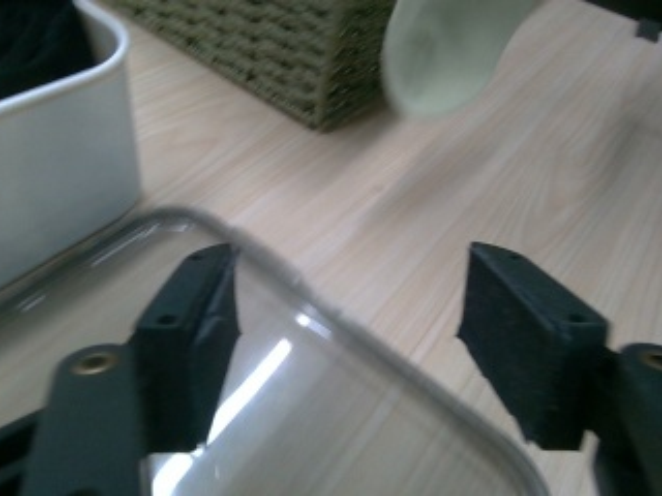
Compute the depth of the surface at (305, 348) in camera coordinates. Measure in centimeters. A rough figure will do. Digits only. 18
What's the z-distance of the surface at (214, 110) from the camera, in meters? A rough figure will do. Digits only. 0.26
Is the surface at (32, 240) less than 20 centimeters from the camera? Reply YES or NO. YES
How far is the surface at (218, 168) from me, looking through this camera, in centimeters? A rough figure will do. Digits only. 23
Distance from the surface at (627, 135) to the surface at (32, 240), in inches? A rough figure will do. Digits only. 14
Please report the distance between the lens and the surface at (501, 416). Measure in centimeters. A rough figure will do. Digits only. 17
